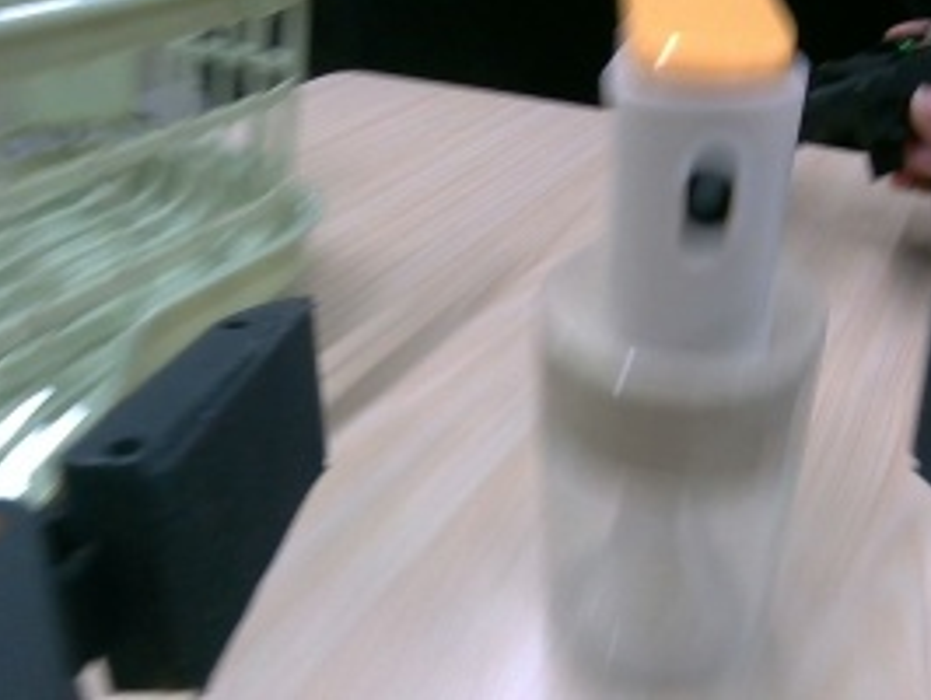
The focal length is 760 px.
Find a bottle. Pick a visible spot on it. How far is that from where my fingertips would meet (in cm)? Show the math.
Where the fingertips would meet: at (628, 324), depth ≈ 11.2 cm
Bottle: at (687, 316), depth ≈ 13.5 cm
Forward = object depth - fingertip depth = 13.5 - 11.2 = 2.3 cm
Right of the fingertips ≈ 1.3 cm
Down from the fingertips ≈ 0.0 cm
Total distance = √(forward² + right² + down²) = √(2.3² + 1.3² + 0.0²) = 2.6 cm
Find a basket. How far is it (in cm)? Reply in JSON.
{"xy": [12, 264], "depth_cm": 33.1}
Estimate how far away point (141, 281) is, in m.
0.27
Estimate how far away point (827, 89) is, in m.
0.31
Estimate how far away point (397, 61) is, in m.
1.44
